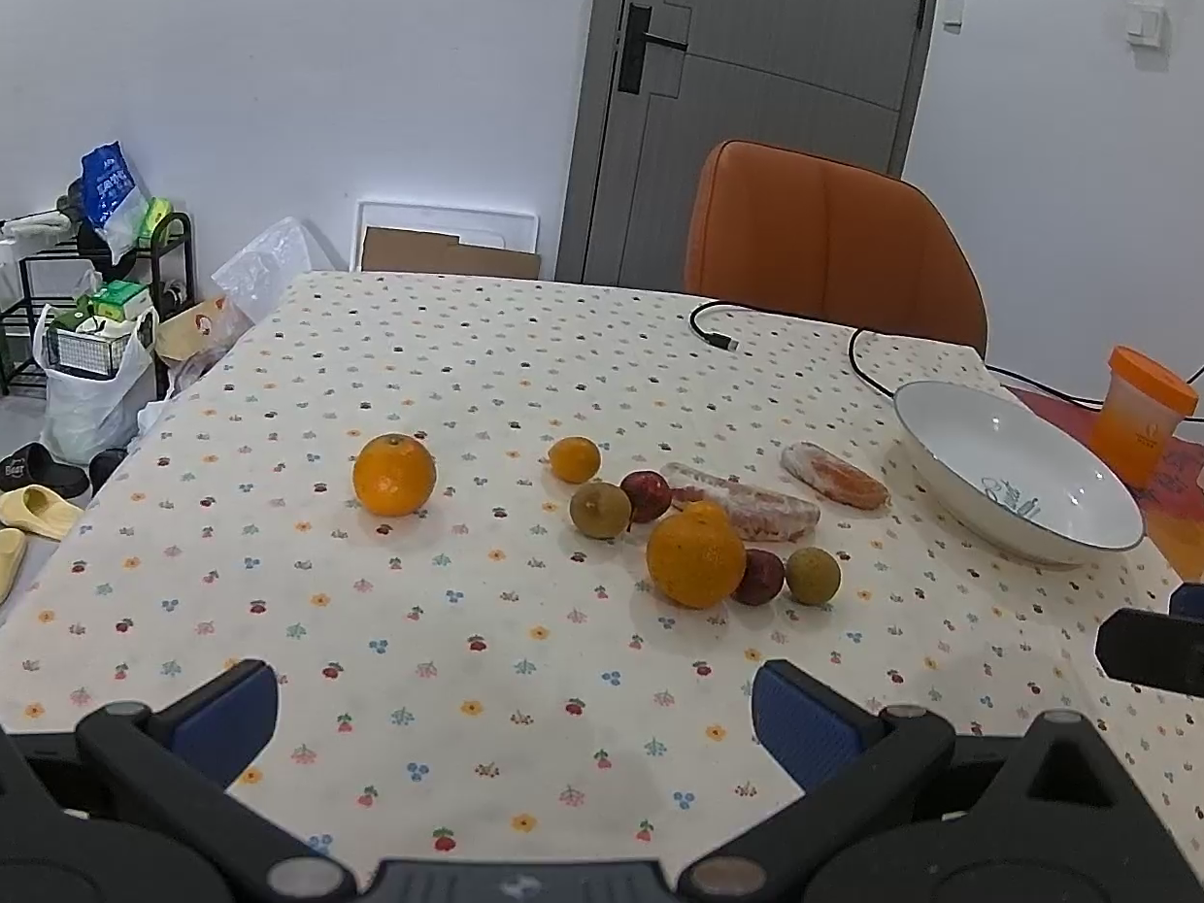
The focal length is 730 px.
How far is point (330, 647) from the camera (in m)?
0.266
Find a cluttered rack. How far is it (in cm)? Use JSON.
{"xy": [11, 326], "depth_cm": 174.5}
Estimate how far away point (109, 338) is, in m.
1.447
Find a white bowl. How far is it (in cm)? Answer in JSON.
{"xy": [1009, 475], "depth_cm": 44.7}
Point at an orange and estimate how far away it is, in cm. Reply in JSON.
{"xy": [393, 471], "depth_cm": 32.3}
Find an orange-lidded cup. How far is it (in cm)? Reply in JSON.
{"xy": [1138, 410], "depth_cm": 46.8}
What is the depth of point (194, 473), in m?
0.346
